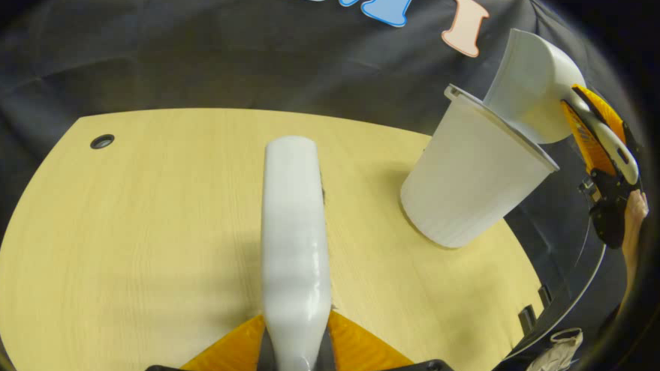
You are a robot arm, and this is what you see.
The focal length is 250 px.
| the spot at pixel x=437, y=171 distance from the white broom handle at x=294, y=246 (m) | 0.34 |
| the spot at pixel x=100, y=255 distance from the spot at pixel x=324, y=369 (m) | 0.32 |
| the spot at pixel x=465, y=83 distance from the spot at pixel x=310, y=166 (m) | 0.92 |
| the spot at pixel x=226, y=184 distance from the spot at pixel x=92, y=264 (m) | 0.26 |
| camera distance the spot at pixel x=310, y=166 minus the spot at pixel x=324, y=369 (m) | 0.08 |
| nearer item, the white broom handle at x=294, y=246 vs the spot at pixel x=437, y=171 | white broom handle at x=294, y=246 |
